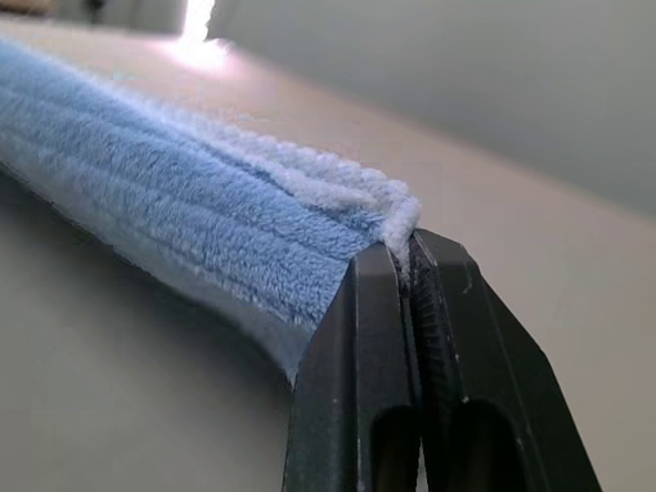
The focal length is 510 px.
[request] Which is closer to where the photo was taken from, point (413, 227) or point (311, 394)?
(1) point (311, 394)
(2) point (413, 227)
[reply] (1)
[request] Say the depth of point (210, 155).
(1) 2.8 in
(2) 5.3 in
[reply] (2)
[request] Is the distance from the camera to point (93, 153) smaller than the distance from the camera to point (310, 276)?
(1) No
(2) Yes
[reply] (1)
